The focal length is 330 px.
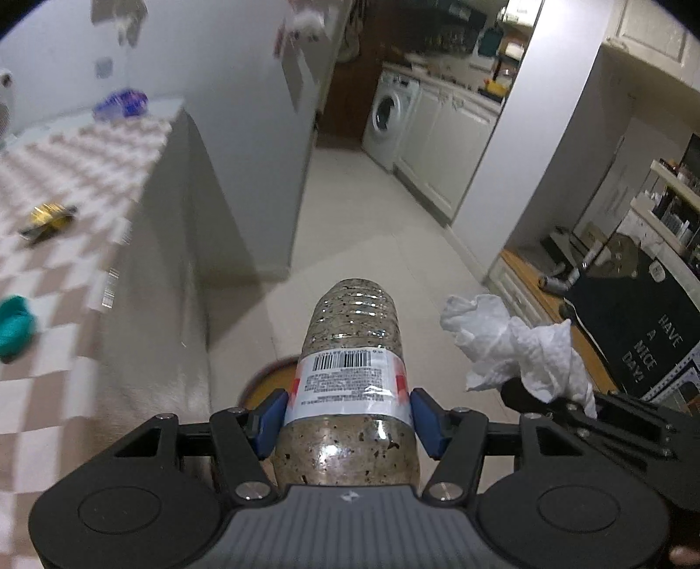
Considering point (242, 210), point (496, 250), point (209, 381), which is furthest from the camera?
point (496, 250)

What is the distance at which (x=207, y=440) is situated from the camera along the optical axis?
3.56 inches

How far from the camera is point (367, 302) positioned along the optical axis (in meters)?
0.17

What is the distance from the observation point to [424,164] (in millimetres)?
2104

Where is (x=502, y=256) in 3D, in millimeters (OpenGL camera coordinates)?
(809, 337, -1590)

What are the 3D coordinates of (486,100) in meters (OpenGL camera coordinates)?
(0.784, 1.256, -1.448)

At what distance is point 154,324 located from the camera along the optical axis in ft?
1.22

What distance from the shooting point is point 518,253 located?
157.2cm

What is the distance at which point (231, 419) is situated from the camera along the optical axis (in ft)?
0.32

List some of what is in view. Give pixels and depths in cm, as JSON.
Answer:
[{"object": "white barcoded label", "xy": [350, 376], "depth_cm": 13.0}, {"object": "pale tiled floor", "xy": [371, 227], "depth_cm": 185.6}, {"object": "checkered tabletop", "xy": [87, 175], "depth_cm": 30.6}]

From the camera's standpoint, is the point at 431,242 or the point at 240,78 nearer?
the point at 240,78

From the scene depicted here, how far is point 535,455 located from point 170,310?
54.6 centimetres

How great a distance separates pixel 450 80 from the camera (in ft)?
6.92

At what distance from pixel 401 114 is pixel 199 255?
2.00 m

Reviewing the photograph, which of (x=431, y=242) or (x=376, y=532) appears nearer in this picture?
(x=376, y=532)

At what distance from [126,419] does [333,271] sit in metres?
1.33

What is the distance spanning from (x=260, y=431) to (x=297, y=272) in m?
1.38

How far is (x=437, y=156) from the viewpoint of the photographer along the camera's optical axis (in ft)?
6.41
